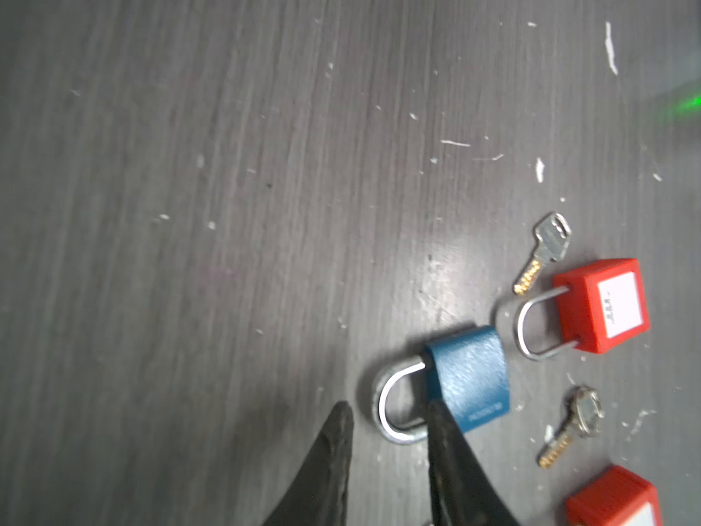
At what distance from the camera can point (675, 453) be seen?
0.176 meters

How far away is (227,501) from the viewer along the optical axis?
111mm

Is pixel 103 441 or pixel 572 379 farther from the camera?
pixel 572 379

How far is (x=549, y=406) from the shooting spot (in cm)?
14.9

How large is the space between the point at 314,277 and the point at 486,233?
88 mm

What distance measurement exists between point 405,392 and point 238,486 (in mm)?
68

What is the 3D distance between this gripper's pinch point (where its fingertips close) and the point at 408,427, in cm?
3.9

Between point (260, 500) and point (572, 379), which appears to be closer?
point (260, 500)

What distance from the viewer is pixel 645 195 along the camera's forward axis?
0.580 ft

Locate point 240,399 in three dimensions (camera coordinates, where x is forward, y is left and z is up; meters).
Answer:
(0.113, 0.038, -0.045)

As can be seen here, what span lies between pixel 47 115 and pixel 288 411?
11.9 centimetres

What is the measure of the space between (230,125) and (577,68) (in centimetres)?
20.5

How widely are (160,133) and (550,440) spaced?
22.0 centimetres

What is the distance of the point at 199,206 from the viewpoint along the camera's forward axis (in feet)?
0.368

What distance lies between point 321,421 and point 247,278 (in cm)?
6.0

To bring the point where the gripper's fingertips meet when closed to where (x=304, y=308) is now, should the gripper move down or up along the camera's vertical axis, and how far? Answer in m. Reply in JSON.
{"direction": "up", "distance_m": 0.031}

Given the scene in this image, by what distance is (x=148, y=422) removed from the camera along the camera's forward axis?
0.107 m

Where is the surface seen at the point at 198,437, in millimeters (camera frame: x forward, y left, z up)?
(110, 50, -55)

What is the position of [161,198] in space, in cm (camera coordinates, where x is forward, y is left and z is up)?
(11.0, 6.4, 2.1)

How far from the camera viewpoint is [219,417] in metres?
0.112

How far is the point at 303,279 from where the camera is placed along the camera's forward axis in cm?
12.0

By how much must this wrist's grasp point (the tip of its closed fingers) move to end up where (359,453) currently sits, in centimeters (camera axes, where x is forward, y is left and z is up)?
(2.8, 0.7, -2.5)

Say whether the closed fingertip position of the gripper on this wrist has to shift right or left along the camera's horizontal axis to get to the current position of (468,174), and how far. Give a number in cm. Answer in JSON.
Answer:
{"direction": "right", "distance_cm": 4.8}

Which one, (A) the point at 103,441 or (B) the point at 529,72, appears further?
(B) the point at 529,72

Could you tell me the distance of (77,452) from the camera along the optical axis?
10.3 centimetres
